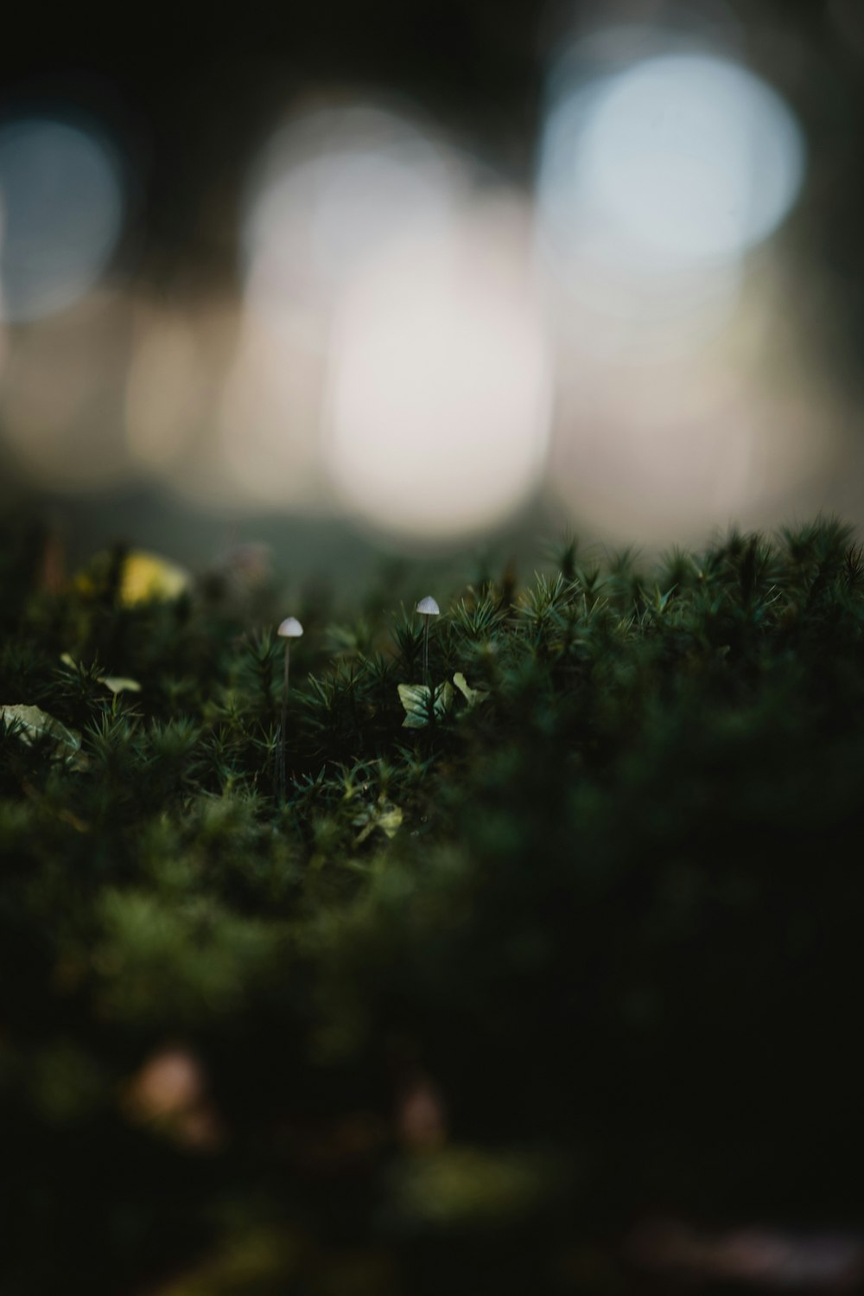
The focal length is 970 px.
Distance of the tiny white mushroom at 287,635 from the lens? A rough figure will do. Maybe 13 in.
